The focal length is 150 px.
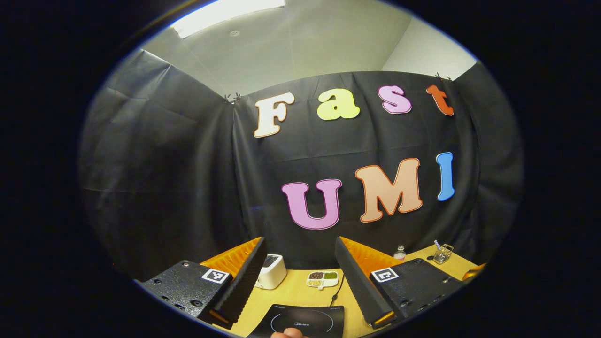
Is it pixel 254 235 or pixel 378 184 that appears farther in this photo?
pixel 254 235

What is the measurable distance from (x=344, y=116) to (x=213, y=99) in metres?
0.83

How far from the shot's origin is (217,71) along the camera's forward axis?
3.364ft

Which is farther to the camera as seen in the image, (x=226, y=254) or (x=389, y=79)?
(x=389, y=79)

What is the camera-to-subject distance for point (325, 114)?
776 millimetres

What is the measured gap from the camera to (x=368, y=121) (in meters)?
0.71

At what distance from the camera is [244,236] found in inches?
29.15

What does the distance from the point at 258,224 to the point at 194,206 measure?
392 mm

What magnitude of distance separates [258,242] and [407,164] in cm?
75.2

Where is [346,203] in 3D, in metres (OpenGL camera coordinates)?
(0.217, -0.180, -0.680)

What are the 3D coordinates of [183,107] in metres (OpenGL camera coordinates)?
(-0.584, 0.358, -0.515)

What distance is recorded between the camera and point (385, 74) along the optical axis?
71.2 cm

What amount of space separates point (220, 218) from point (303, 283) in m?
0.54

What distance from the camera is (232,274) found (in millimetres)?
67

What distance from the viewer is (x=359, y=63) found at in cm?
116.8

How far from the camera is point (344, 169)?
708mm

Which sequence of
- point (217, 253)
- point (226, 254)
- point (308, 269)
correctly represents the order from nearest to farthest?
point (226, 254) → point (217, 253) → point (308, 269)

